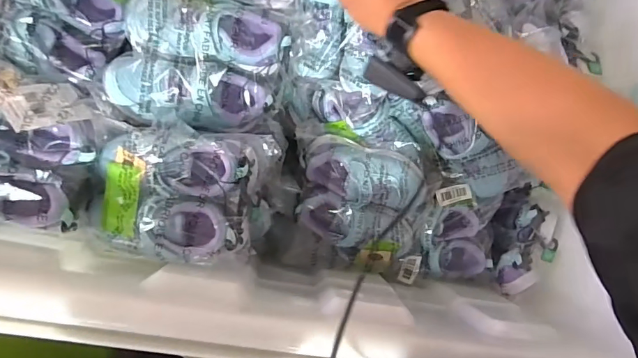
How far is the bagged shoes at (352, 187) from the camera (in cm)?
59.7
